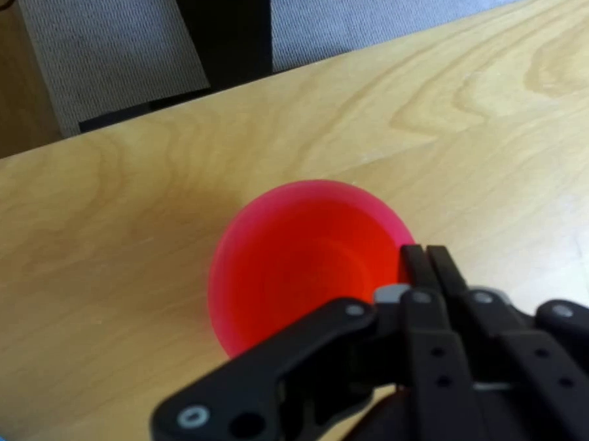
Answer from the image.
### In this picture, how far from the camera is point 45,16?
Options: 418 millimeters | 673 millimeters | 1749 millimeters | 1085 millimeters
1085 millimeters

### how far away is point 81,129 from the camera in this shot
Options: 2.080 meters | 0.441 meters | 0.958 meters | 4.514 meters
0.958 meters

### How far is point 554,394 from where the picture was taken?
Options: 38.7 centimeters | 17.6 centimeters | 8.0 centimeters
8.0 centimeters

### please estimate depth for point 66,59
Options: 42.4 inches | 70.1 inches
42.4 inches

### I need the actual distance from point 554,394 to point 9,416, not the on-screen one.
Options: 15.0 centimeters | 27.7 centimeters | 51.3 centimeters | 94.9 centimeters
27.7 centimeters

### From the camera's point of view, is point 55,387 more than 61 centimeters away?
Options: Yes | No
No

